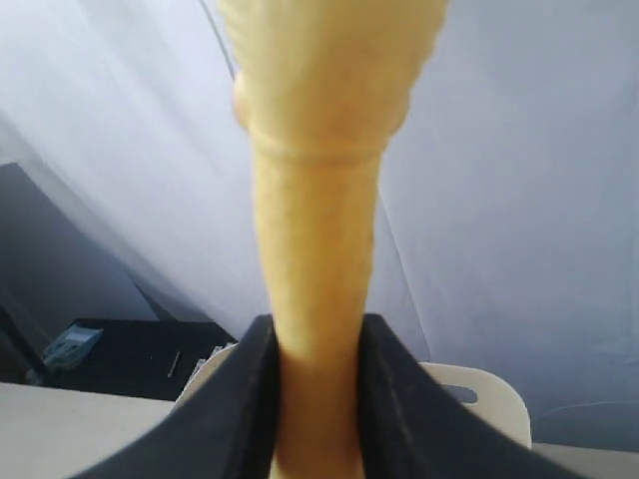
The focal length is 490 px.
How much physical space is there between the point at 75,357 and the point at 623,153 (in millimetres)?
1211

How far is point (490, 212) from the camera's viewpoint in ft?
1.75

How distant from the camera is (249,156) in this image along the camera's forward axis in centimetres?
60.9

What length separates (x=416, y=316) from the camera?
2.268 feet

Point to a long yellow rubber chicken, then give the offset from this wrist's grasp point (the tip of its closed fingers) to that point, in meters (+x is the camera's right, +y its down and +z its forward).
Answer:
[315, 230], offset (0.000, -0.030, -0.036)

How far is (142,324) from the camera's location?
123.6 cm

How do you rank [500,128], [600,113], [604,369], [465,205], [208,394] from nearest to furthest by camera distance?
[208,394] < [600,113] < [500,128] < [465,205] < [604,369]

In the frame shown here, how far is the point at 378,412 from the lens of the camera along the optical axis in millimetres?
78

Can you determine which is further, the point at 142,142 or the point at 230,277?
the point at 230,277

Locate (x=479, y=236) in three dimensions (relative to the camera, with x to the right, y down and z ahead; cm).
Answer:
(18.4, 1.9, 56.0)

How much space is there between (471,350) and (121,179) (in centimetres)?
56.8

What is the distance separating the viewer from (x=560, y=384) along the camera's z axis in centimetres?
66.8

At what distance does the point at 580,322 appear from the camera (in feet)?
1.93

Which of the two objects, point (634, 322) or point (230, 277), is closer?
point (634, 322)

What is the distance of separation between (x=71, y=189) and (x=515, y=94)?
27.73 inches

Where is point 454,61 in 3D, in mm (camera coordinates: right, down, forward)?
(122, -141, 442)

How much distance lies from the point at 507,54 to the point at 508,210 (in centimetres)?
17.1

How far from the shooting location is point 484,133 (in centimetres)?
47.8
